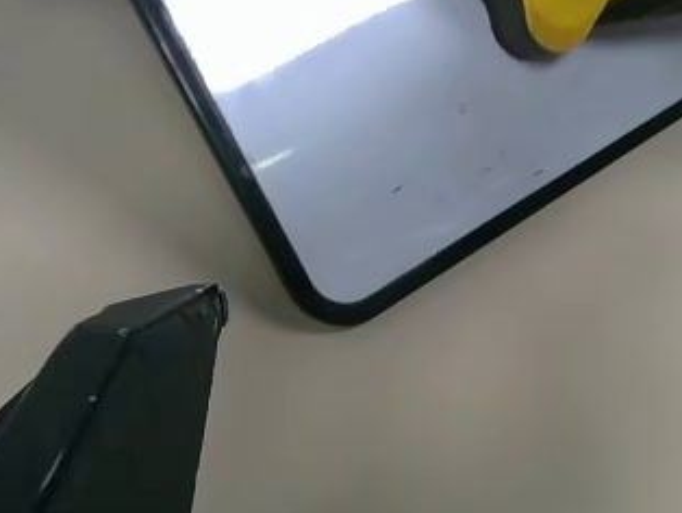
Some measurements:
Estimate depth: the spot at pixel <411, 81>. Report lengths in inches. It's 7.1 in away.
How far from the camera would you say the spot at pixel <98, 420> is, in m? 0.070 m.
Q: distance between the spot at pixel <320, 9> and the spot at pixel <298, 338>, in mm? The distance is about 66 mm.
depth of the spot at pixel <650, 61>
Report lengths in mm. 206 mm.
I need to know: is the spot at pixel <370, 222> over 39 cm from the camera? Nope.
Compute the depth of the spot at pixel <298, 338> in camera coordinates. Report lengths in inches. I'd say 7.0 in.
